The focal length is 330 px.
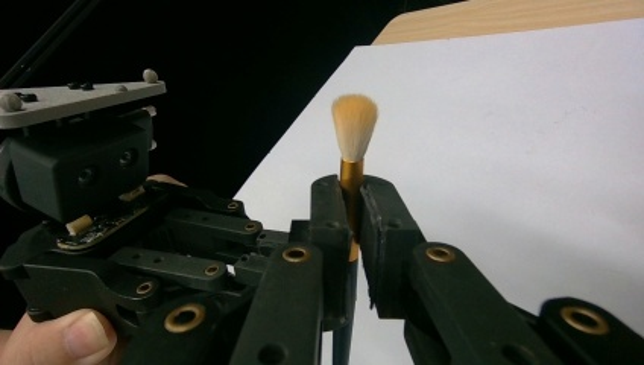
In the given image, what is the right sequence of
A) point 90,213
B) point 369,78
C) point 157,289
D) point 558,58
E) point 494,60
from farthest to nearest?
1. point 369,78
2. point 494,60
3. point 558,58
4. point 90,213
5. point 157,289

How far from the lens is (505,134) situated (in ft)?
0.944

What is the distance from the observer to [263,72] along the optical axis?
1175 mm

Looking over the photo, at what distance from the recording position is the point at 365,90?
1.569 feet

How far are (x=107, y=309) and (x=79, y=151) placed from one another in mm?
58

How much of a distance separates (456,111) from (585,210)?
0.159m

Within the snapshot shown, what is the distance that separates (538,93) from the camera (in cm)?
29.0

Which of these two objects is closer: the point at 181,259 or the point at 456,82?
the point at 181,259

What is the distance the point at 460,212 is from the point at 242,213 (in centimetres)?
19.0

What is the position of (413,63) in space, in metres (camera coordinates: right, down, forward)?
(0.124, -0.159, 0.442)

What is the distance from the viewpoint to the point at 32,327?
125mm

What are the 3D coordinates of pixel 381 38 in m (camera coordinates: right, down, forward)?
(0.109, -0.255, 0.588)

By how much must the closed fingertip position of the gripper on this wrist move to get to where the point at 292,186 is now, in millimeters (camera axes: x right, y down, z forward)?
(-48, 0, 341)

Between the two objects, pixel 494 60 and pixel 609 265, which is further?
pixel 494 60

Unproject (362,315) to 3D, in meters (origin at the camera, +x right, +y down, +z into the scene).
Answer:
(0.034, 0.111, 0.274)

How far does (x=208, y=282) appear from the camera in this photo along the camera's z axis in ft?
0.370

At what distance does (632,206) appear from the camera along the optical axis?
20.0 centimetres

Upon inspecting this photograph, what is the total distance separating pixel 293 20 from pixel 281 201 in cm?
98.0

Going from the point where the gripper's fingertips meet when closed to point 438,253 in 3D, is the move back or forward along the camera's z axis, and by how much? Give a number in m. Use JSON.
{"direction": "back", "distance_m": 0.042}

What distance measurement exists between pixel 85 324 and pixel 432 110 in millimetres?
349

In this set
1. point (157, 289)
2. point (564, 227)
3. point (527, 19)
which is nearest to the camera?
point (157, 289)

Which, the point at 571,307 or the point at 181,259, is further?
the point at 181,259

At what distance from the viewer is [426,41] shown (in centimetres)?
45.4

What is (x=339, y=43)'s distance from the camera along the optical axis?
1351 millimetres

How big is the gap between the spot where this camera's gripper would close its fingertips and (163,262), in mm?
71

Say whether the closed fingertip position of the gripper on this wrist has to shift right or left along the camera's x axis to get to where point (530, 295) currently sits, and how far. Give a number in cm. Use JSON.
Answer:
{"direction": "right", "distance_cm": 12.4}

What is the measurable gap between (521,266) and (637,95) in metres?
0.152
